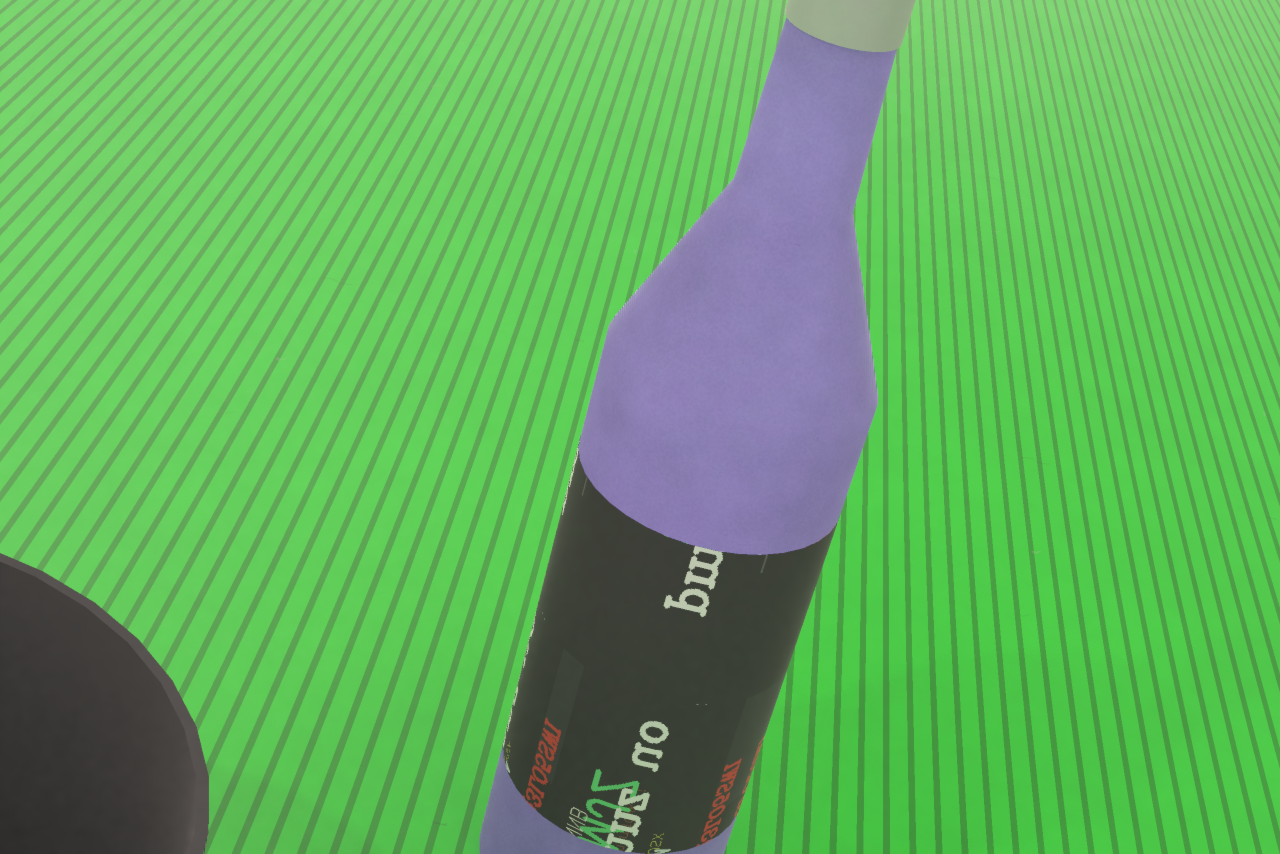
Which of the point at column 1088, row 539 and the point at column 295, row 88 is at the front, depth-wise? point at column 1088, row 539
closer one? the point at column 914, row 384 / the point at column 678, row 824 point at column 678, row 824
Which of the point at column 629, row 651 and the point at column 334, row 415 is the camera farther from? point at column 334, row 415
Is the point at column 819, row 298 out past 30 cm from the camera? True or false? true
